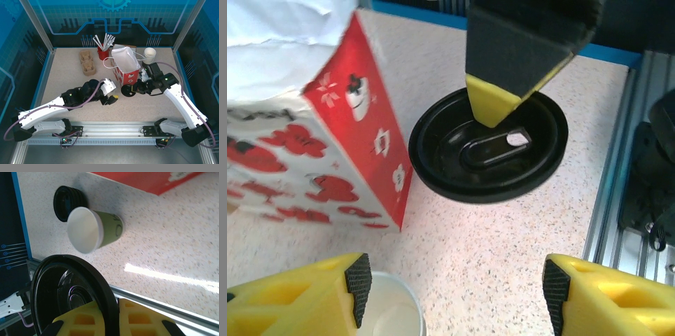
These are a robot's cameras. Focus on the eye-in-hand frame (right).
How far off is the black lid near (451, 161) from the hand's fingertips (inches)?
4 in
